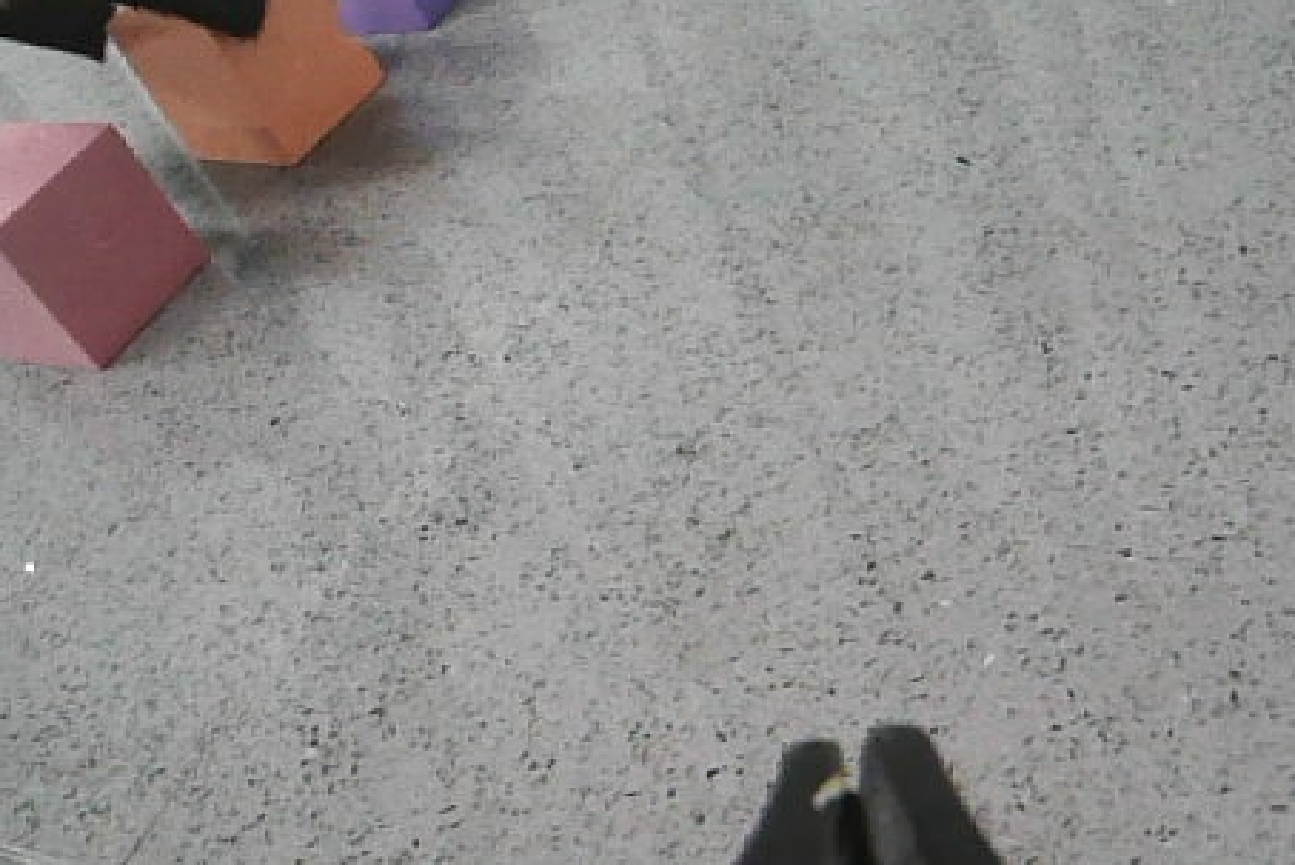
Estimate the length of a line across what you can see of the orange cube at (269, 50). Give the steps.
Physical size ≈ 7.9 cm
Opposite edges: (163, 113), (338, 11)
Size in the image = √((338 − 163)² + (113 − 11)²) = 203 px
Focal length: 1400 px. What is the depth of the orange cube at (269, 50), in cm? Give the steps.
Depth = focal length × physical size ÷ size in the image = 1400 × 7.9 ÷ 203 = 54.5 cm
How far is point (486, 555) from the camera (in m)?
0.371
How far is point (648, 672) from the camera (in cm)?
32.9
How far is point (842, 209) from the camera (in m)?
0.435
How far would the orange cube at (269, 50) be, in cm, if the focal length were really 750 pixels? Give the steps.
Depth = focal length × physical size ÷ size in the image = 750 × 7.9 ÷ 203 = 29.2 cm
